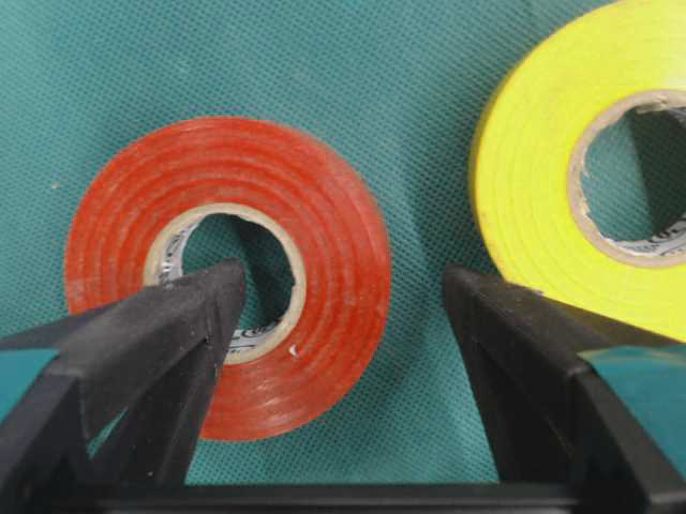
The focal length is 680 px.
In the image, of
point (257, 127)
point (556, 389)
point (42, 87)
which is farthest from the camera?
point (42, 87)

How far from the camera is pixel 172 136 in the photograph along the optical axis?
0.149 m

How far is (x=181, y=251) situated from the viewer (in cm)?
17.0

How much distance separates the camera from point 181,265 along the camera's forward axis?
17.2cm

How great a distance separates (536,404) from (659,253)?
0.201 ft

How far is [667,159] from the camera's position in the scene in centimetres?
15.8

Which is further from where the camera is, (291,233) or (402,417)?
(402,417)

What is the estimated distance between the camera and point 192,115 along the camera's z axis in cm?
16.7

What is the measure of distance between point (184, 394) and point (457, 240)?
0.246 ft

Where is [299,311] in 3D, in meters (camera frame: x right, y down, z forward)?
(-0.007, 0.014, 0.156)

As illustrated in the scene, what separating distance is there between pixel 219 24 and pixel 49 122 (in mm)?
50

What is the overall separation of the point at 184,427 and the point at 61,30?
0.100 metres

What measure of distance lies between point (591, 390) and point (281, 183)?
0.270 feet

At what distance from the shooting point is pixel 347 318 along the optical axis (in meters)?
0.155

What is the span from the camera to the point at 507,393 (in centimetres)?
13.4

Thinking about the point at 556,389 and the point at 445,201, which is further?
the point at 445,201

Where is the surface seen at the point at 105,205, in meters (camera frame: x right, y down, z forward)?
(-0.051, -0.011, 0.154)

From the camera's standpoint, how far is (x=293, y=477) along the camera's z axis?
7.26 inches

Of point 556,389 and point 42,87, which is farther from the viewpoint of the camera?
point 42,87

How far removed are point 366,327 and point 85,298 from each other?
0.066 m

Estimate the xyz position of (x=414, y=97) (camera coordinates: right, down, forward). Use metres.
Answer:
(0.020, -0.036, 0.162)

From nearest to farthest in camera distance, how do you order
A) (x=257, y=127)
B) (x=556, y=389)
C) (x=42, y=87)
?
(x=556, y=389), (x=257, y=127), (x=42, y=87)

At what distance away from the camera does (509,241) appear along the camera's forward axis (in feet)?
0.487
